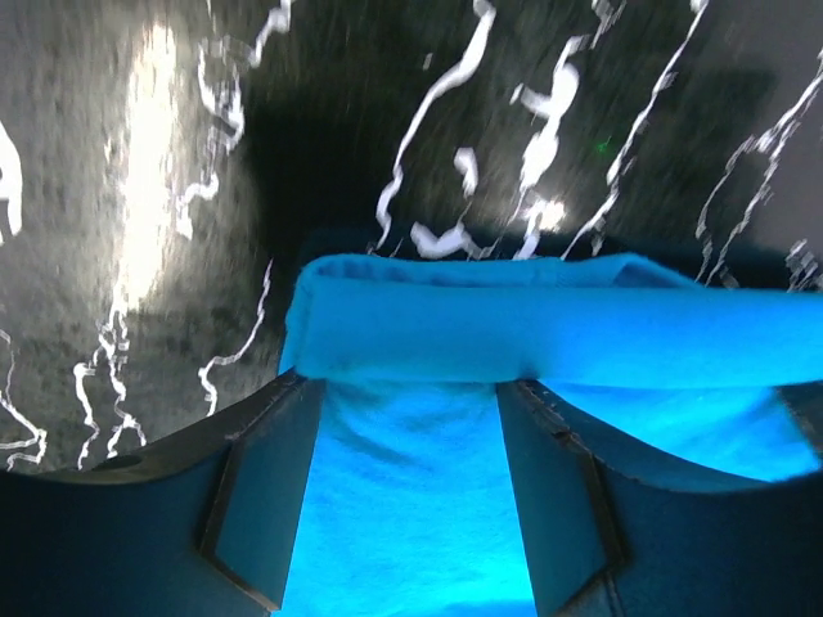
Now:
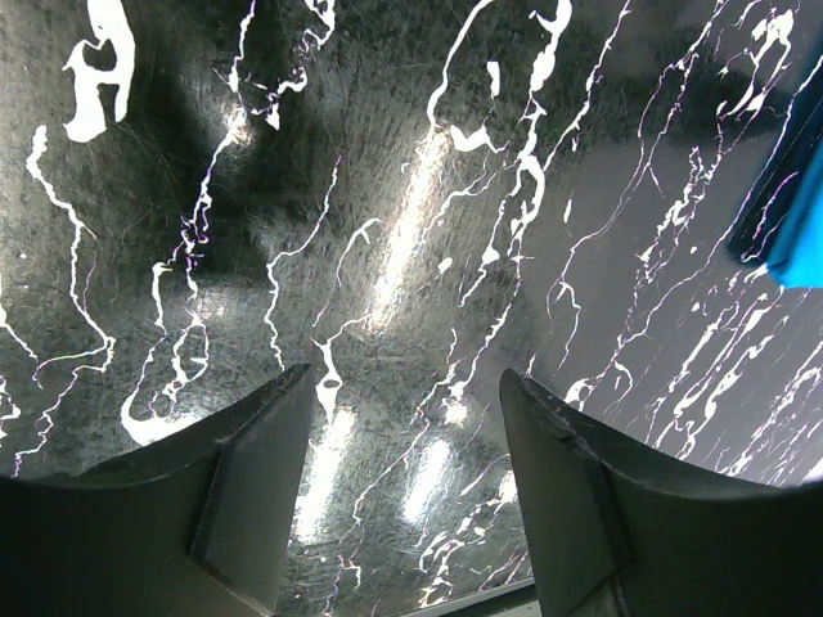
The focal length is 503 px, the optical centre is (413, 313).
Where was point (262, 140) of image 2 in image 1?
[176, 250]
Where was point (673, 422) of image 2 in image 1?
hidden
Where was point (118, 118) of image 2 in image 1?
[15, 232]
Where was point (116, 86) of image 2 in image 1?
[6, 200]
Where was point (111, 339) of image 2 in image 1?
[42, 433]
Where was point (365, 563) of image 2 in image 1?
out of view
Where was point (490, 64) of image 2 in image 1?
[461, 154]
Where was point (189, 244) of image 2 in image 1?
[109, 348]
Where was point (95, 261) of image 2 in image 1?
[14, 362]
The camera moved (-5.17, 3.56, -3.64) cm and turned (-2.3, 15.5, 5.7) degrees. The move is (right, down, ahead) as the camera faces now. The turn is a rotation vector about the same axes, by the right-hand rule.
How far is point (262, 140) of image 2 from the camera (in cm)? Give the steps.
Same point in image 1: (176, 250)
Lens distortion: small
Without the rotation = (176, 250) rotated by (2.3, -15.5, -5.7) degrees = (-30, 251)
Shift in x = -30 - 262 = -292 px
Pixels from centre = -30 - 413 = -443 px
Depth = (focal length × move right - pixels from centre × move ahead) / shift = (503 × (-5.17) - (-443) × (-3.64)) / (-292) = (-2600.51 - 1612.52) / (-292) = -4213.03 / (-292) = 14.4 cm
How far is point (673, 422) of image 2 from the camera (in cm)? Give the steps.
Same point in image 1: hidden, so can't triangulate
Depth ≈ 37.4 cm
